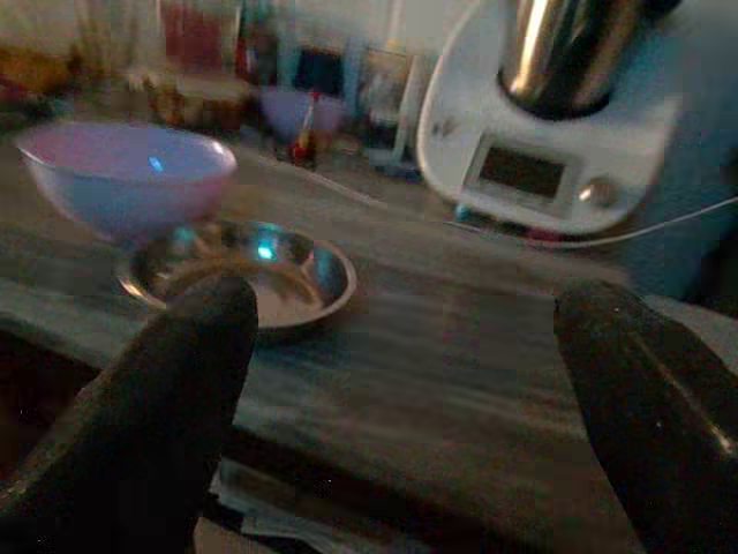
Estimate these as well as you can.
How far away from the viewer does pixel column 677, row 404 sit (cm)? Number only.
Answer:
6.2
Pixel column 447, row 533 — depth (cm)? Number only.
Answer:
20.3
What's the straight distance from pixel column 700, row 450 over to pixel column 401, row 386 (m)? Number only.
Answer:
0.207
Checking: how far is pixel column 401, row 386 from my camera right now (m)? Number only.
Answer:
0.260
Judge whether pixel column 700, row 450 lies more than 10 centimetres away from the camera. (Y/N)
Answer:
N
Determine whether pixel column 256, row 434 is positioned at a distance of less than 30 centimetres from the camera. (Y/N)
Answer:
Y
